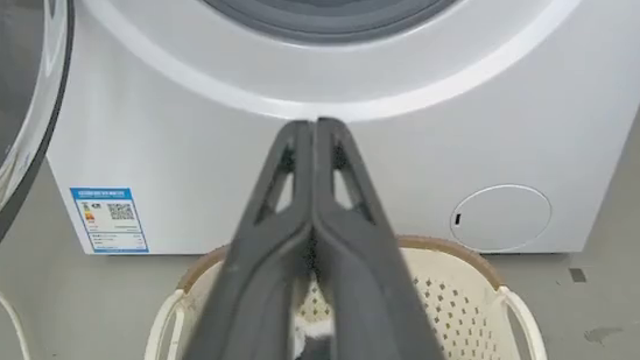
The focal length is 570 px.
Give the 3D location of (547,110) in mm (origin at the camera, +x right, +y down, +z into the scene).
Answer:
(222, -67, 549)

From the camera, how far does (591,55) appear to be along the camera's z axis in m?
0.506

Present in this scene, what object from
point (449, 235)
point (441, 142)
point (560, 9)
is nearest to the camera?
point (560, 9)

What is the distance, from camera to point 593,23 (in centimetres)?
48.3

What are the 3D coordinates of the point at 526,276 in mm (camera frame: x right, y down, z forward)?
(253, 119, 716)

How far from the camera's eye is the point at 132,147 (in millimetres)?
596

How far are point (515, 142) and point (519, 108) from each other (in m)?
0.043

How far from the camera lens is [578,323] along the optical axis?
667 mm

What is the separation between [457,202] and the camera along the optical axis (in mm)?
638

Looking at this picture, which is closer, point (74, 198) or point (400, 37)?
point (400, 37)

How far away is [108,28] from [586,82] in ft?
1.465

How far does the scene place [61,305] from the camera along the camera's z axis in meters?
0.701

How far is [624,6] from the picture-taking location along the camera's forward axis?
471 mm

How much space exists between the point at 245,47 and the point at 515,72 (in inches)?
10.05

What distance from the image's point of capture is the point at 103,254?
71.6 centimetres

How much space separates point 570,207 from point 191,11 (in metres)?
0.462

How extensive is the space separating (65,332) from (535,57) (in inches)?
23.13

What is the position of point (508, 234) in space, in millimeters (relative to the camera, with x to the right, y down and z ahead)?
(221, 64, 678)

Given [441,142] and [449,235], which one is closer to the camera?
[441,142]

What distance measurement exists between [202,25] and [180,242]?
287mm

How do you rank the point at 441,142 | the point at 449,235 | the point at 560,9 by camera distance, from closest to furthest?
the point at 560,9 → the point at 441,142 → the point at 449,235

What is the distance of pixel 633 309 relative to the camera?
0.675 meters
